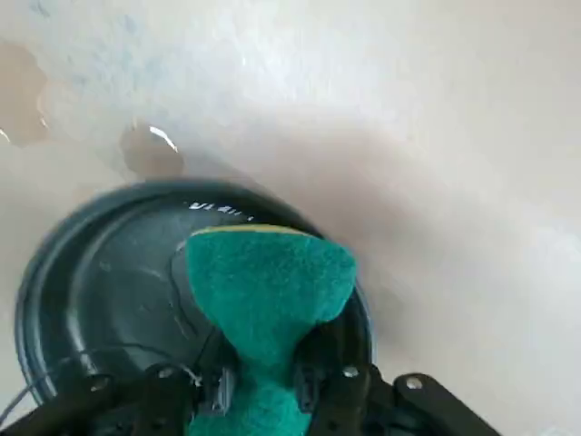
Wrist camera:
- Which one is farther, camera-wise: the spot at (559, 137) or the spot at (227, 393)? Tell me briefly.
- Farther: the spot at (559, 137)
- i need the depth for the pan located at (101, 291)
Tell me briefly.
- The depth is 17.9 cm.
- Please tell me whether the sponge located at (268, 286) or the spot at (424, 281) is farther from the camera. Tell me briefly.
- The spot at (424, 281) is more distant.
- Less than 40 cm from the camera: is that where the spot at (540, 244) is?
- Yes
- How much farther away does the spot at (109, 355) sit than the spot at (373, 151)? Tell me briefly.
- It's 2.8 cm deeper.
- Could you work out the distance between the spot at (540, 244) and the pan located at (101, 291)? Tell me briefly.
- I'd say 22.0 cm.
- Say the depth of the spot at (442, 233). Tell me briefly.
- 16.8 cm, roughly.
